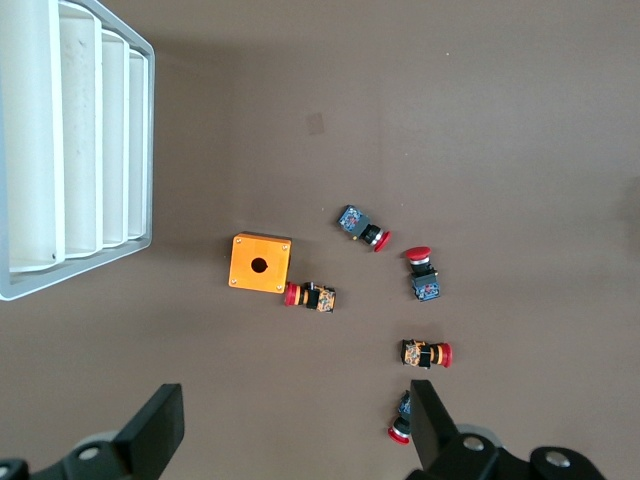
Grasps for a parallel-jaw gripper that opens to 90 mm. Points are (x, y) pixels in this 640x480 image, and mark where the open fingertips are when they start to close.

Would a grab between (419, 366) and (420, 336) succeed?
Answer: Yes

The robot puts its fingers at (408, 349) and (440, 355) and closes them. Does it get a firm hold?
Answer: No

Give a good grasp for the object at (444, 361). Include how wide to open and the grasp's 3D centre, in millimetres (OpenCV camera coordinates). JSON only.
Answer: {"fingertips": [[424, 371], [429, 332]], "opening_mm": 67, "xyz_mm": [167, 173, 621]}

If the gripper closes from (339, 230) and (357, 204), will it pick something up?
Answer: Yes

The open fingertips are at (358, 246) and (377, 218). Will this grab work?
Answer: Yes

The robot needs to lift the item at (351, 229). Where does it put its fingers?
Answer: [[352, 242], [373, 213]]

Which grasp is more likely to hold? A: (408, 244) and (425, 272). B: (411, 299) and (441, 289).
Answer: B

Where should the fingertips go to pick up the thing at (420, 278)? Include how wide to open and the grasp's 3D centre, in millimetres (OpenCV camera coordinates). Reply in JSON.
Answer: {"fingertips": [[403, 276], [439, 268]], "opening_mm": 58, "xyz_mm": [152, 44, 600]}

